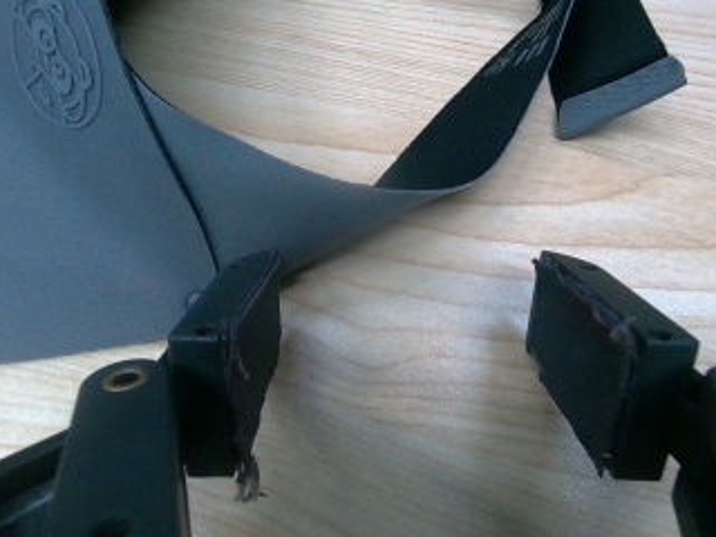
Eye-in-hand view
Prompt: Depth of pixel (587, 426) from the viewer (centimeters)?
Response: 7.5

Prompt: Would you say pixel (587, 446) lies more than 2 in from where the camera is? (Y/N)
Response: Y

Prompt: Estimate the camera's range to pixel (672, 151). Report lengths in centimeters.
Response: 13.8

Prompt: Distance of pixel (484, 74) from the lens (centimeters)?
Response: 14.8

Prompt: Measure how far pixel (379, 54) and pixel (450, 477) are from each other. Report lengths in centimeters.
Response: 12.8

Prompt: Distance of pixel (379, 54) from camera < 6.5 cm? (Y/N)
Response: N

